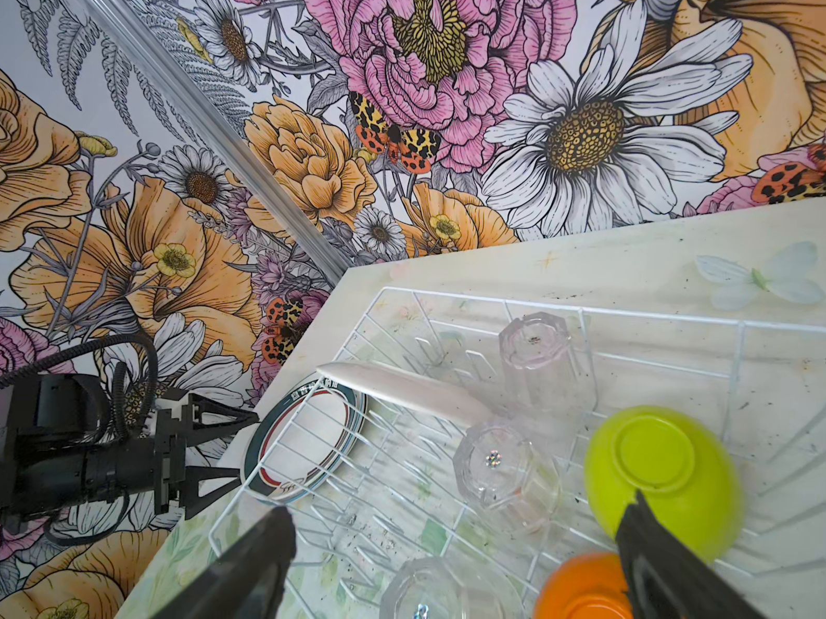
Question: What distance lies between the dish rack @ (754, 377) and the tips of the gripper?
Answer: About 0.356 m

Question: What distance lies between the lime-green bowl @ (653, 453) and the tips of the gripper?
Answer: About 0.210 m

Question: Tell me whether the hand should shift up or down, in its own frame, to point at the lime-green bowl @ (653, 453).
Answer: Down

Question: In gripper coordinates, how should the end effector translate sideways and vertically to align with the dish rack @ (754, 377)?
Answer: Right 0.278 m, then down 0.096 m

